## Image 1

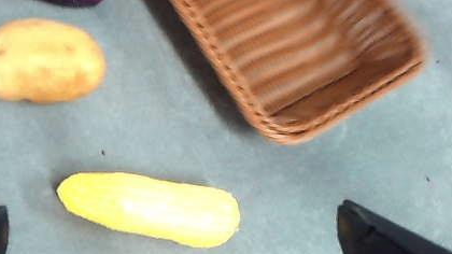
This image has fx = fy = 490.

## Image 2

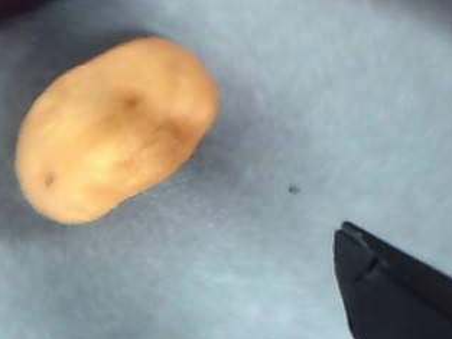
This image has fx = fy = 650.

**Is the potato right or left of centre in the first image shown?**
Left

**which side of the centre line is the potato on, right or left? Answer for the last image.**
Left

